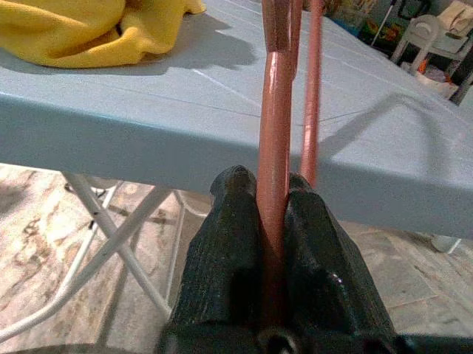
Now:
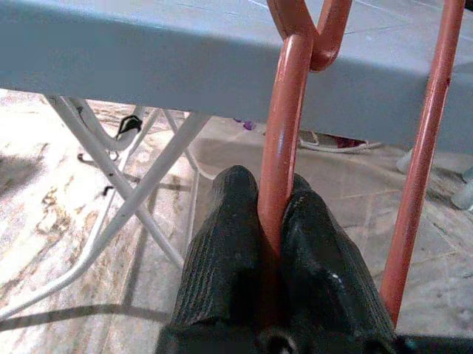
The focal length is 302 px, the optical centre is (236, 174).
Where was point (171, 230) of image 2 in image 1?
[154, 265]
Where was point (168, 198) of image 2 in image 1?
[152, 231]
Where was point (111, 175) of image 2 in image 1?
[95, 214]
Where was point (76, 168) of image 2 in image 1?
[62, 197]
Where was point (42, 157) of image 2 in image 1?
[28, 185]
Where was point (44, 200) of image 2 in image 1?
[26, 230]
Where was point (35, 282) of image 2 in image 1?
[6, 317]
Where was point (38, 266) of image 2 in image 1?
[11, 300]
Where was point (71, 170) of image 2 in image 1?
[56, 199]
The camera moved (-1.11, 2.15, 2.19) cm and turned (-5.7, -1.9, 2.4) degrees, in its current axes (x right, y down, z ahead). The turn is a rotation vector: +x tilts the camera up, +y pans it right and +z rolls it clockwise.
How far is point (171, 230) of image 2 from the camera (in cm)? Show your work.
In image 1: (154, 265)
Lens distortion: small
With the camera's turn undone = (154, 265) rotated by (5.7, 1.9, -2.4) degrees = (170, 235)
Disparity in y = 235 - 230 = 5 px, too small to triangulate
Depth by eye ≈ 90.1 cm
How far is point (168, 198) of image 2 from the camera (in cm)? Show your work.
In image 1: (152, 231)
Lens distortion: small
With the camera's turn undone = (152, 231) rotated by (5.7, 1.9, -2.4) degrees = (166, 203)
Disparity in y = 203 - 198 = 5 px, too small to triangulate
Depth by eye ≈ 98.5 cm
